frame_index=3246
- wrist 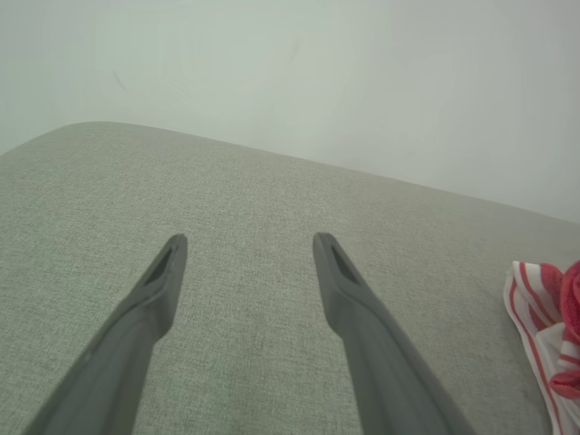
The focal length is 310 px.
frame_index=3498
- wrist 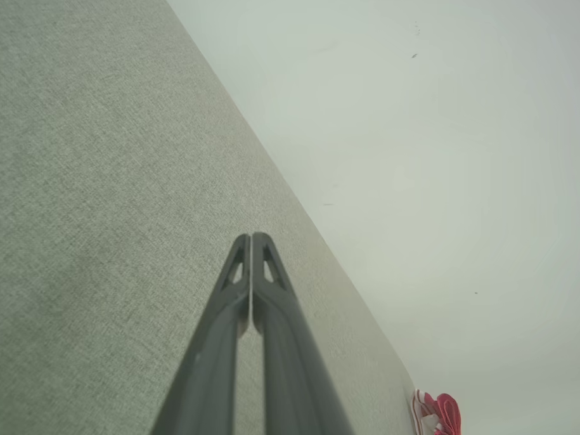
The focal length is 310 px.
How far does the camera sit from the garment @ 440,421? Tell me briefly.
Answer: I'd estimate 0.509 meters.
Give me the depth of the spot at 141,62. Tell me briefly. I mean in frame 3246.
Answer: Its depth is about 0.544 meters.
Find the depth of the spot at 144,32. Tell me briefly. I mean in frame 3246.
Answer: The depth is 0.521 meters.
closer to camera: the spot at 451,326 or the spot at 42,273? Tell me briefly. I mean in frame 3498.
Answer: I'd say the spot at 42,273.
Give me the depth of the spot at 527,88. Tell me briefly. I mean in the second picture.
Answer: Its depth is about 0.563 meters.
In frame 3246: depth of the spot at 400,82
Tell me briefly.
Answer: The spot at 400,82 sits about 0.584 meters away.
